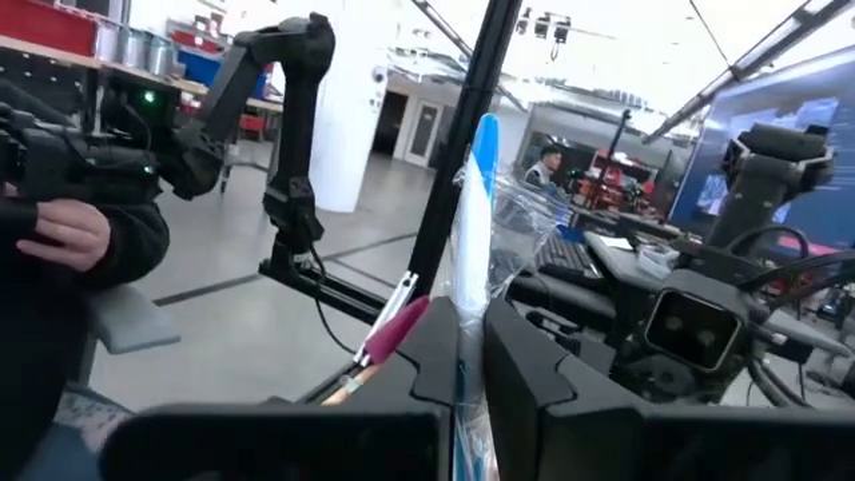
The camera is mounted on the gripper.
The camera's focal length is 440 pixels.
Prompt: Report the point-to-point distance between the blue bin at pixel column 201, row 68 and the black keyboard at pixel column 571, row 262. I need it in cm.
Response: 267.6

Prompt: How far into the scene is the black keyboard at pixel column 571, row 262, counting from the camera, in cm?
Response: 108.8

